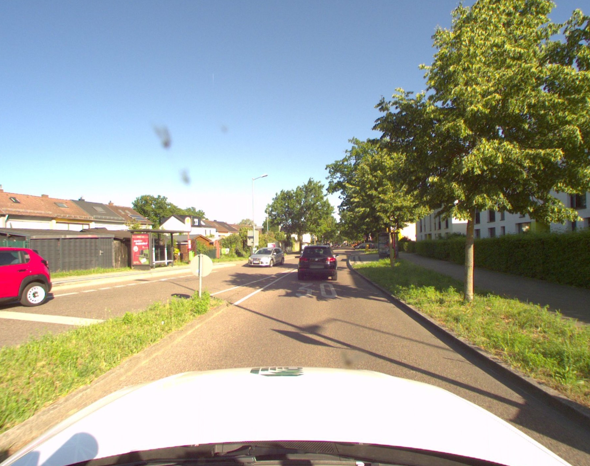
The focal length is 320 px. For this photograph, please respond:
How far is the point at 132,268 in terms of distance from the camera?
17921mm

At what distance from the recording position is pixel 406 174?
24.5 ft

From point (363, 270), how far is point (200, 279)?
9.18m

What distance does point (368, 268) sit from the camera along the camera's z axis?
1750 cm

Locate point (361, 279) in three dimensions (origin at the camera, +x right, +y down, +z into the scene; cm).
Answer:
(306, 214, 1493)

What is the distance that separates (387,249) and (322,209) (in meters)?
27.1

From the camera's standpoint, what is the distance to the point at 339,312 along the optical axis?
7.44 m

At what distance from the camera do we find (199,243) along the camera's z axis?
91.9ft

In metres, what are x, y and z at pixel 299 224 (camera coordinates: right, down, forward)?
(0.86, -1.56, 61.59)

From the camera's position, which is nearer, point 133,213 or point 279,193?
point 133,213

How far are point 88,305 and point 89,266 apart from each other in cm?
1017

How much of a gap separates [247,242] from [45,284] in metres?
32.7

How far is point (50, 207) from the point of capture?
3657cm

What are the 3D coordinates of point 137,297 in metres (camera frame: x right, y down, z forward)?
(-4.67, 1.89, 9.12)

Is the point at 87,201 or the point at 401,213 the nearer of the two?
the point at 401,213

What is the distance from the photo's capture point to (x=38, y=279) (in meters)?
7.89

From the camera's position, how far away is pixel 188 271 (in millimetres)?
18833

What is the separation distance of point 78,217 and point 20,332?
39352mm

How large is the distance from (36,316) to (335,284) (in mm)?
9679

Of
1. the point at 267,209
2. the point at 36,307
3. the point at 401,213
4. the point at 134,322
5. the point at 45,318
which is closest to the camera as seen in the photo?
the point at 134,322

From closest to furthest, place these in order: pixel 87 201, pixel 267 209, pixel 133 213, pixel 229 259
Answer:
pixel 229 259 → pixel 87 201 → pixel 133 213 → pixel 267 209

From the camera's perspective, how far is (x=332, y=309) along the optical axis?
25.1ft

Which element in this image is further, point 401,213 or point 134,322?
point 401,213
